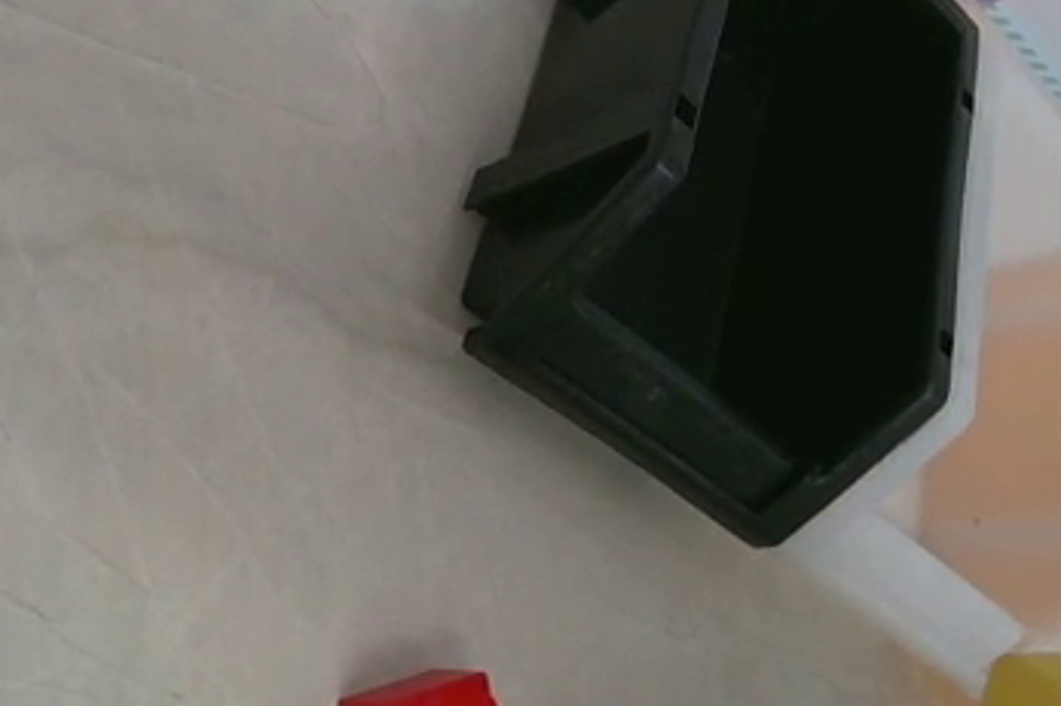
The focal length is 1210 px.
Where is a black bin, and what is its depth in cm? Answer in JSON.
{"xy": [723, 206], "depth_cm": 40.5}
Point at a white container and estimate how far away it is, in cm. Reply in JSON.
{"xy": [1001, 539], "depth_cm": 39.2}
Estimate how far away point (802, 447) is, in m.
0.34
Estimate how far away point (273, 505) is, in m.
0.28
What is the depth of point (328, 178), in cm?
31.8
